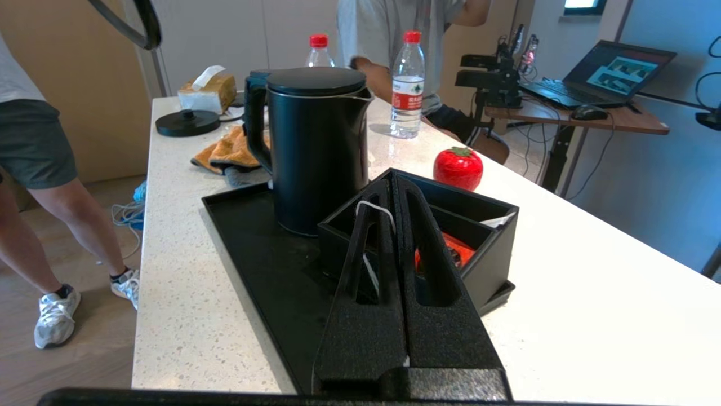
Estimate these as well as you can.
[request] For the surface at (x=261, y=20) and the black tray located at (x=254, y=253), whose distance to the camera is larger?
[reply] the surface at (x=261, y=20)
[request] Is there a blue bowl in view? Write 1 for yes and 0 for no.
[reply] 0
